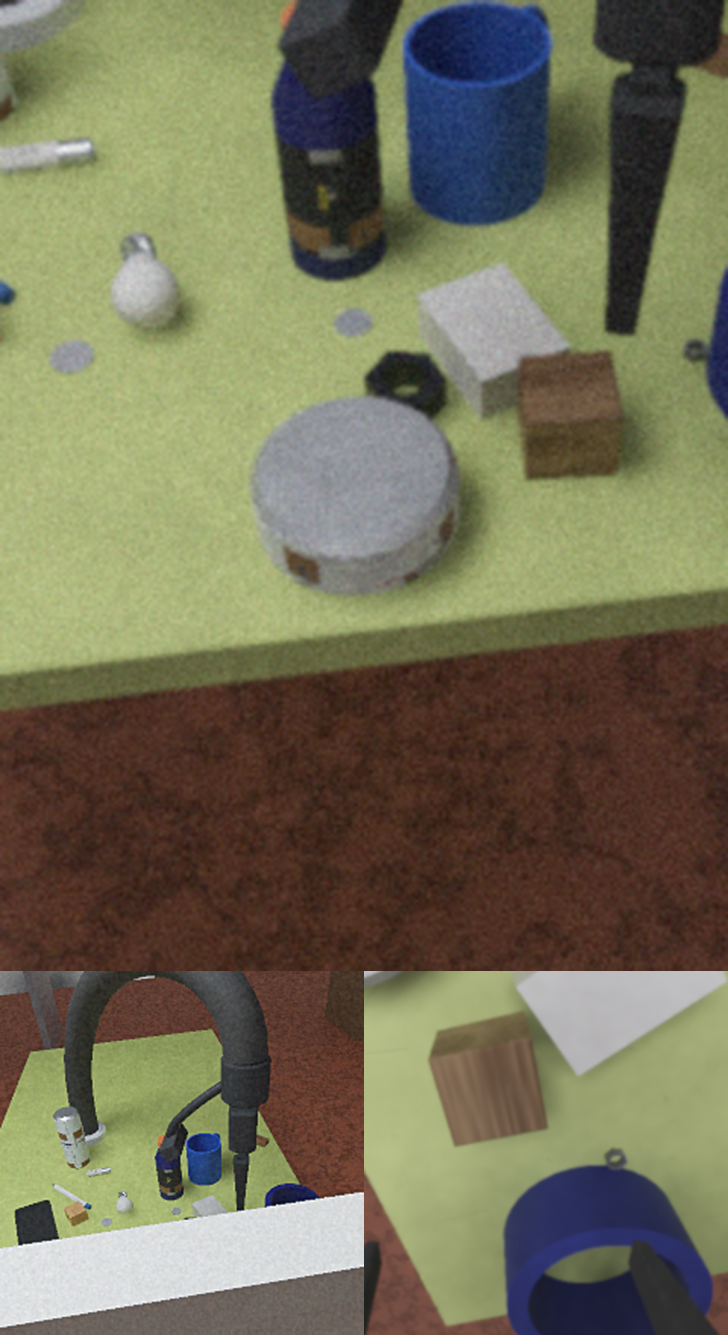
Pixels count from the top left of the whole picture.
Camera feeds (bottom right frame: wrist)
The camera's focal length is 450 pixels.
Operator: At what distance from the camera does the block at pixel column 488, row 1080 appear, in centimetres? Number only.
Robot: 16.9
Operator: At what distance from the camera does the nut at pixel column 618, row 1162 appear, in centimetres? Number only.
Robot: 24.2
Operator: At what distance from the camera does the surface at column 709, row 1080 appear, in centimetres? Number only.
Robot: 22.5
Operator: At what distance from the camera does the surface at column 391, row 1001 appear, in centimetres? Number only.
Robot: 18.6
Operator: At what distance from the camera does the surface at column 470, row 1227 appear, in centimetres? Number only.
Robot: 25.8
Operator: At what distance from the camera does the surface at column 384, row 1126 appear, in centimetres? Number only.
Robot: 21.7
